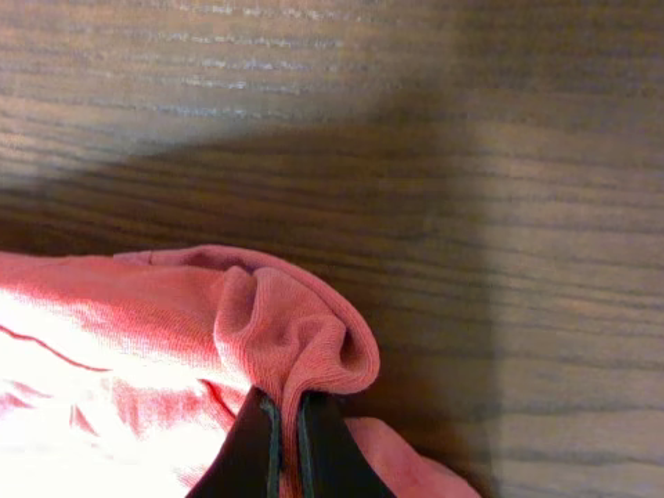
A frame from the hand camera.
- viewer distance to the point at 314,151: 15.4 centimeters
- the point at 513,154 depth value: 15.1 centimeters
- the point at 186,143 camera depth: 15.5 centimeters
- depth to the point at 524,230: 16.0 centimeters
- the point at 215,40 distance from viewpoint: 14.3 centimeters
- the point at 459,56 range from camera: 14.2 centimeters
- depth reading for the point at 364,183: 15.7 centimeters
